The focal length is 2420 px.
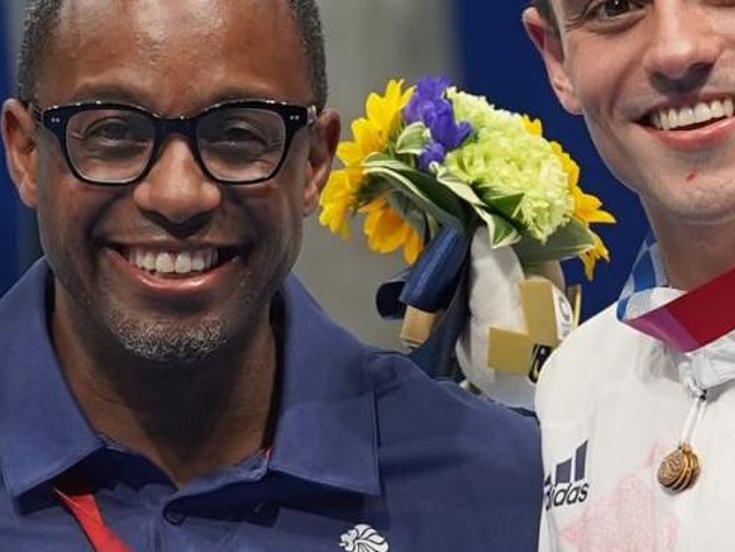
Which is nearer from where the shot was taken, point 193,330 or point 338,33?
point 193,330

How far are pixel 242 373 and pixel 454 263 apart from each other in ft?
1.84

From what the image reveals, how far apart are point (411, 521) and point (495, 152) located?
2.57 feet

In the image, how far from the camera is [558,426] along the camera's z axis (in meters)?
3.40

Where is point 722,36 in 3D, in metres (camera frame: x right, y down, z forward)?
(0.45, -0.30, 3.13)

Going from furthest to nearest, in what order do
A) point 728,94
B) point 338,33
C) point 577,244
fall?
point 338,33
point 577,244
point 728,94

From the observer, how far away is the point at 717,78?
3123 mm

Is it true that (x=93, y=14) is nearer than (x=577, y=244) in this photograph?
Yes

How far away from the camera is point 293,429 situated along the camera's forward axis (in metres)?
3.40

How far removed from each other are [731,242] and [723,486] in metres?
0.34

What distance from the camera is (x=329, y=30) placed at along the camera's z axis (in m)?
6.99

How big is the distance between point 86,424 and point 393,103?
955 mm

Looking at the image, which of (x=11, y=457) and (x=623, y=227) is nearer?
(x=11, y=457)

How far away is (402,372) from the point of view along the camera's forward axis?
3.60m

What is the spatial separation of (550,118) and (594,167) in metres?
0.25

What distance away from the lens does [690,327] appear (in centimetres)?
315

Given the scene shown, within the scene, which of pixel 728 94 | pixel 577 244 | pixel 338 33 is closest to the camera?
pixel 728 94

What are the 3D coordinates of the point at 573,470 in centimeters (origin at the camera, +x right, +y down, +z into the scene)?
(28, 26, 331)

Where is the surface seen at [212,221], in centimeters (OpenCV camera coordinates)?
(-21, -7, 331)

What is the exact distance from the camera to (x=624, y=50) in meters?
3.19

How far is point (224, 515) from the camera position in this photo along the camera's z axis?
3375mm

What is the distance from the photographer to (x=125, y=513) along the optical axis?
132 inches

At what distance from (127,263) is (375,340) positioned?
3.85 metres
